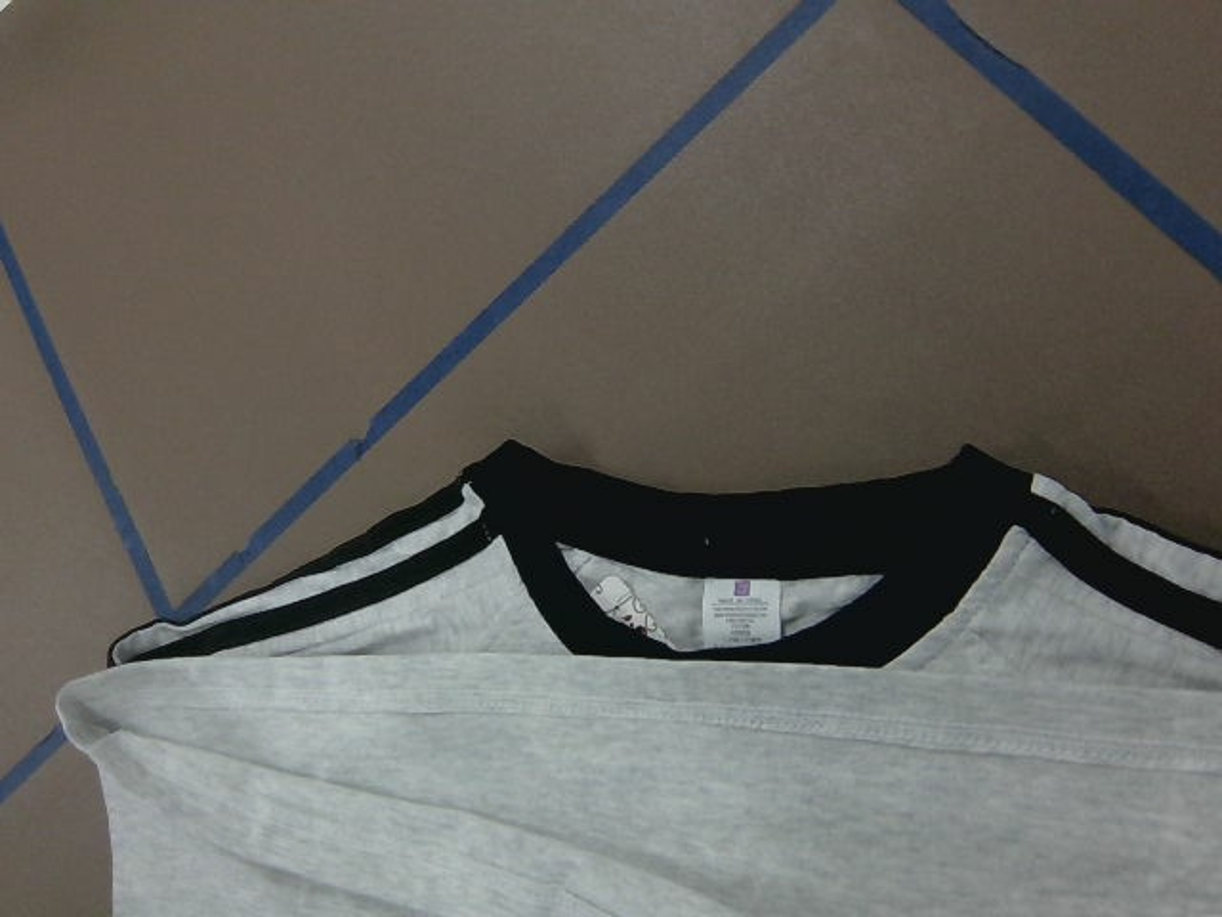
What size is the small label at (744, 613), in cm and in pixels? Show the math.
Physical size: about 2.5 cm
Edges: (703, 613), (778, 613)
Size in pixels = 778 - 703 = 75 px
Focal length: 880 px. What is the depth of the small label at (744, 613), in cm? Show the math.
Depth = focal length * physical size / size in pixels = 880 * 2.5 / 75 = 29.3 cm
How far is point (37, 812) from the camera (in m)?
0.414
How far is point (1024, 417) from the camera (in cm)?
26.6
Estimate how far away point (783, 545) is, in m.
0.286
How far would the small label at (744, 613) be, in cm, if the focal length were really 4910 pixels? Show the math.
Depth = focal length * physical size / size in pixels = 4910 * 2.5 / 75 = 163.7 cm
